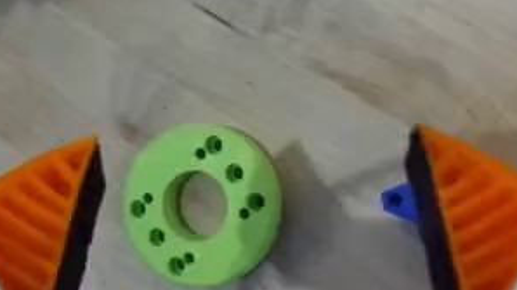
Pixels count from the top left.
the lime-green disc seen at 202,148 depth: 34.6cm
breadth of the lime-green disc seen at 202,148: 9.0cm
